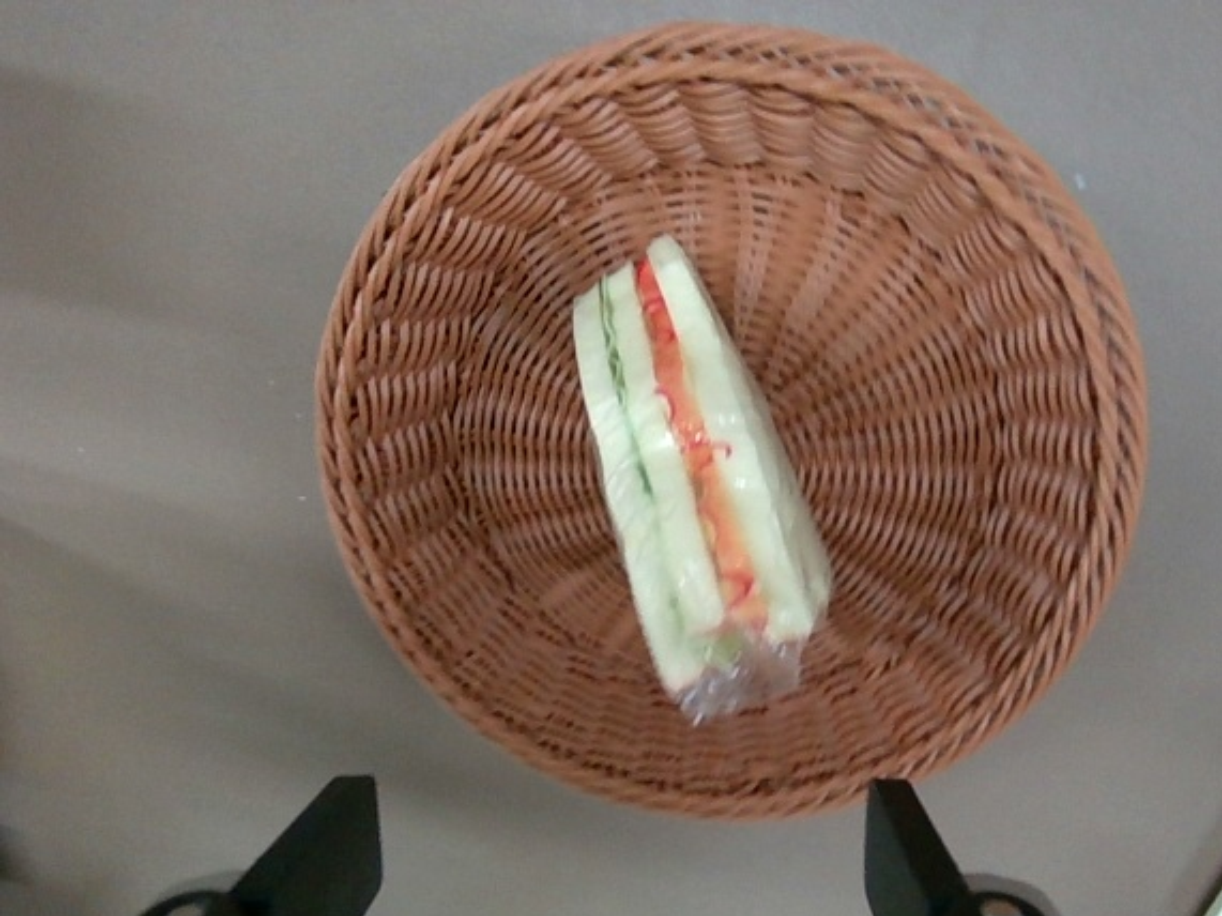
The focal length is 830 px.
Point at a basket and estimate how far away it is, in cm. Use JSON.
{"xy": [1006, 429], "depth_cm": 31.5}
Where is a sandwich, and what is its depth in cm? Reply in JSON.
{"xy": [696, 499], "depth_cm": 24.6}
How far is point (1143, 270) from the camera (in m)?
0.30
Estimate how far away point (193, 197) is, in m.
0.33
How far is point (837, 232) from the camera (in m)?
0.30
